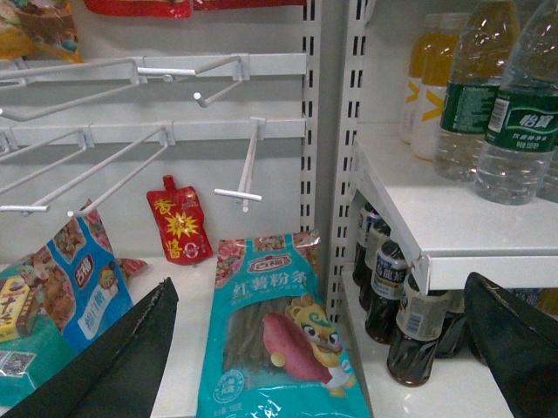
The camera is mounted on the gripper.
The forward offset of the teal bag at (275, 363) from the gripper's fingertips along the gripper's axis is 0.206 meters.
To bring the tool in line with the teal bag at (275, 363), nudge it left.
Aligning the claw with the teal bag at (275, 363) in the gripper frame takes 0.021 meters to the left and 0.308 meters down.
